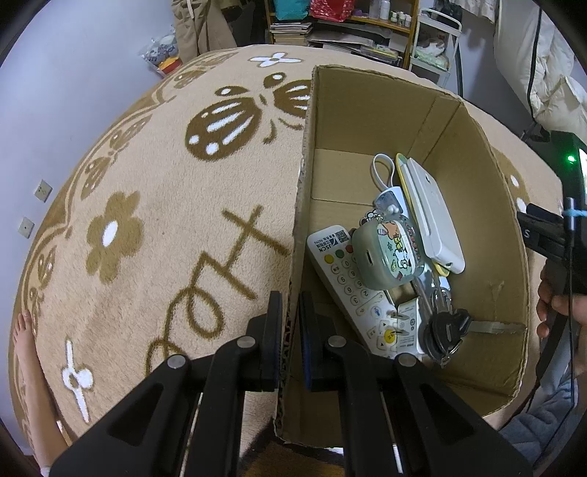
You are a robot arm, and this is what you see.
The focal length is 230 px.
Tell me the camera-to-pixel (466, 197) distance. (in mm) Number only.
150
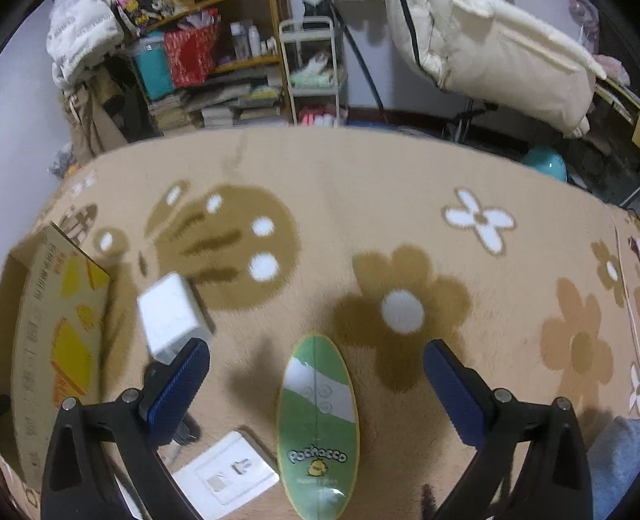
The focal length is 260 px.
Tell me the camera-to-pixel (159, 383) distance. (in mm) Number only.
67
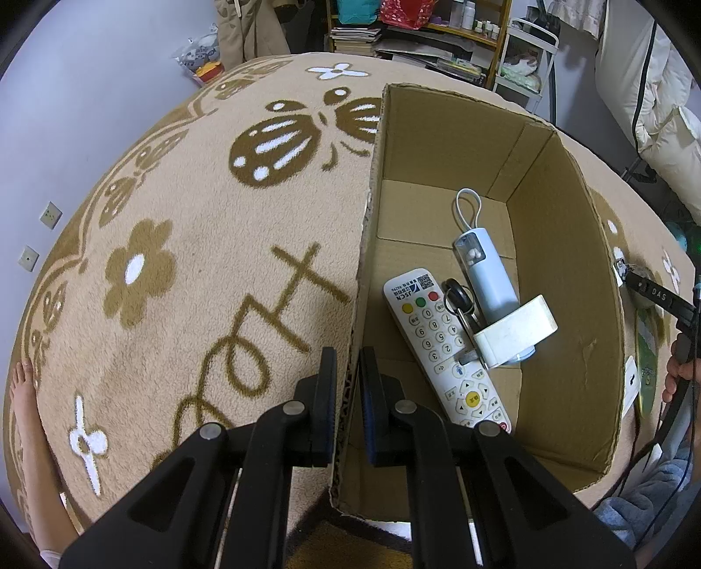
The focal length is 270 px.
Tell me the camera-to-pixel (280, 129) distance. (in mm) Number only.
276
